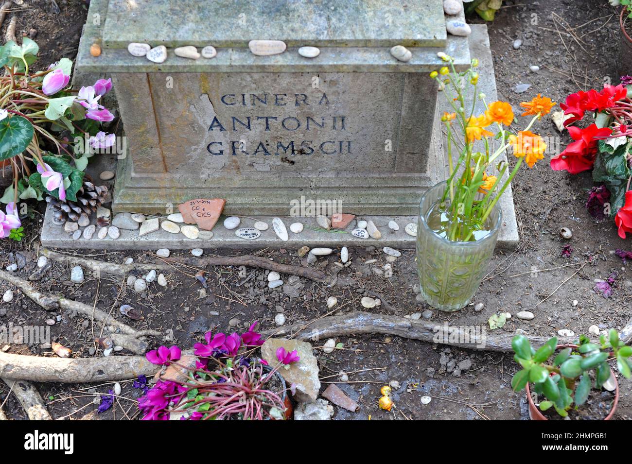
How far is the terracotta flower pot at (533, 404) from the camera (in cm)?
243.8
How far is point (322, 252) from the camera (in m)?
3.17
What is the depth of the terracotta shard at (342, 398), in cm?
269.7
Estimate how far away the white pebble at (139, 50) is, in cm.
258.8
